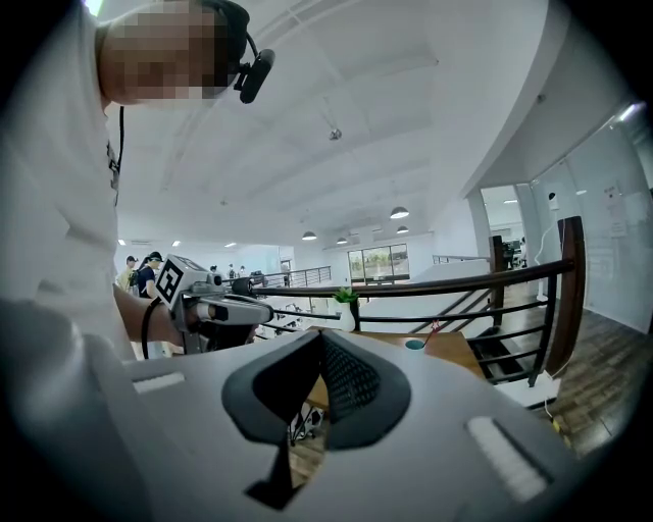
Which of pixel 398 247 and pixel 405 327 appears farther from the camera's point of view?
pixel 398 247

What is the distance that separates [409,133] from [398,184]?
1615 mm

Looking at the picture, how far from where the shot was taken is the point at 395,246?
5.50 metres

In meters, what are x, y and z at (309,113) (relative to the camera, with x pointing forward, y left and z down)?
(1.666, 0.216, -1.978)

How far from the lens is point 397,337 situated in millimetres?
710

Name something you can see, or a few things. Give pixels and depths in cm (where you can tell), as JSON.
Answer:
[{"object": "thin star stick", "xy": [436, 328]}, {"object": "cup", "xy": [413, 345], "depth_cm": 59.7}]

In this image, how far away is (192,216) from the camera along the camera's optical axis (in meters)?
3.28

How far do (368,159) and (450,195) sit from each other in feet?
5.52

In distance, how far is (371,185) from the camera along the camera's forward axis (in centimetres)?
361.7

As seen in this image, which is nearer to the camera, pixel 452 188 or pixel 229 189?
pixel 452 188

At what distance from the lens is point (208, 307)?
0.736 ft

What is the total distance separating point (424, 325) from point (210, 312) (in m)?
2.24

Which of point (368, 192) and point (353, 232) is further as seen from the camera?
point (353, 232)

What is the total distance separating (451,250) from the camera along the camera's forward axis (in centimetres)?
316.4

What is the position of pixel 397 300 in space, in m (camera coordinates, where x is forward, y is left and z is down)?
(1.984, -0.998, 0.602)

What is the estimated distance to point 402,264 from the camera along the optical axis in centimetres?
537.9

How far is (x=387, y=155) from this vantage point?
2.61m

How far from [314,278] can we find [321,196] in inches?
126.15
